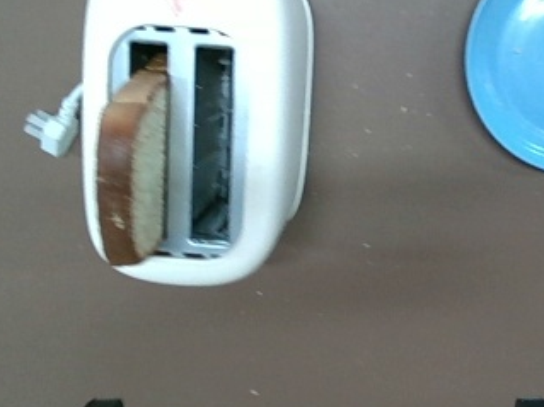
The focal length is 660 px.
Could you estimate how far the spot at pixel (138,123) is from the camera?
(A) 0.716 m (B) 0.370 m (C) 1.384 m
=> B
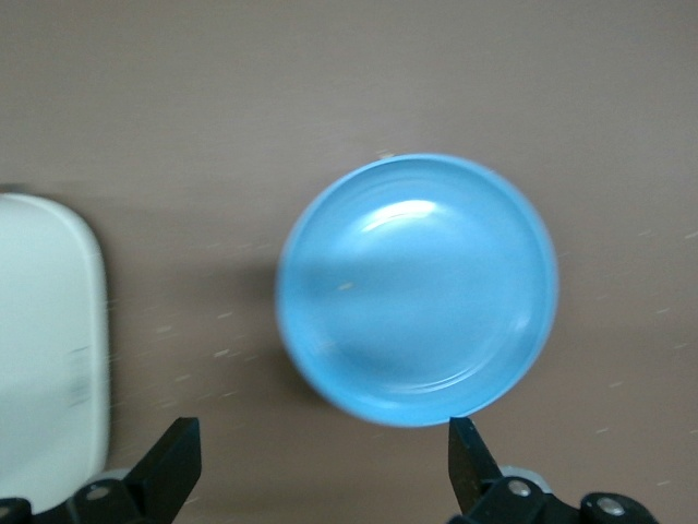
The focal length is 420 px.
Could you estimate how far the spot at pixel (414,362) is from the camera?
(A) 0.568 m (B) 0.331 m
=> B
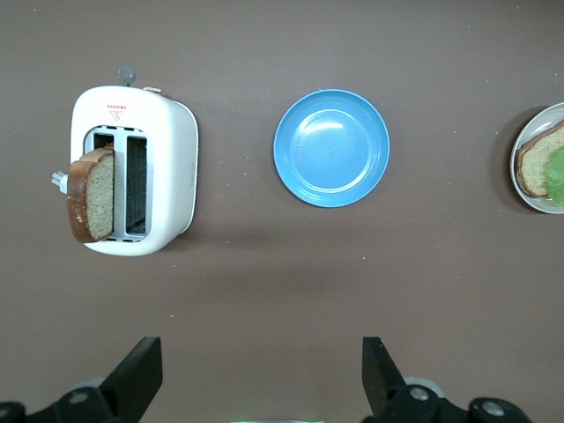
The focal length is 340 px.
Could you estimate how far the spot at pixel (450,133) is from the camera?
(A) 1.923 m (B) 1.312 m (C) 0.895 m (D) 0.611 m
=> D
